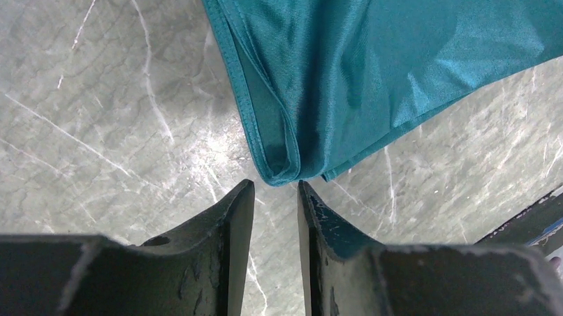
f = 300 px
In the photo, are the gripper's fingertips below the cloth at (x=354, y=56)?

yes

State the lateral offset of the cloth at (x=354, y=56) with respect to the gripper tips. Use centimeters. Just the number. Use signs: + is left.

-4.6

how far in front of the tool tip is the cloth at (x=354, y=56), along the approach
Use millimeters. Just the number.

81

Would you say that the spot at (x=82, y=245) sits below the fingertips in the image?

yes

